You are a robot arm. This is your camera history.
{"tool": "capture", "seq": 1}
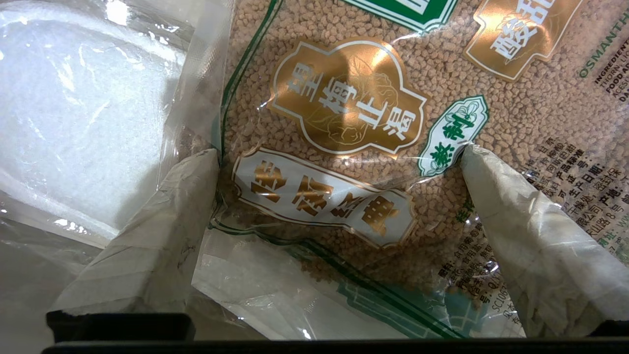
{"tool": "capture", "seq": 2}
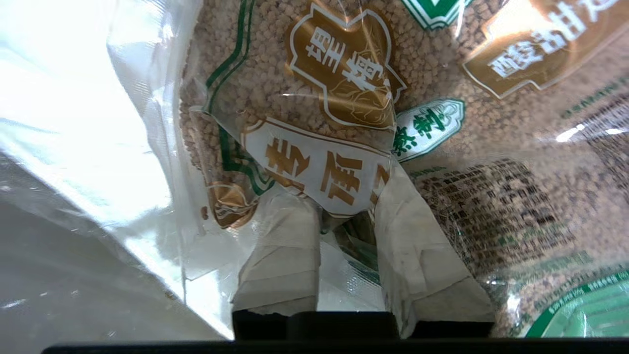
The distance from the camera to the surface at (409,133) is 5 in.
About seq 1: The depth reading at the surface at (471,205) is 5 in.
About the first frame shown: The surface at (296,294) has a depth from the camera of 6 in.
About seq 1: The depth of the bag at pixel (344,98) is 5 in.
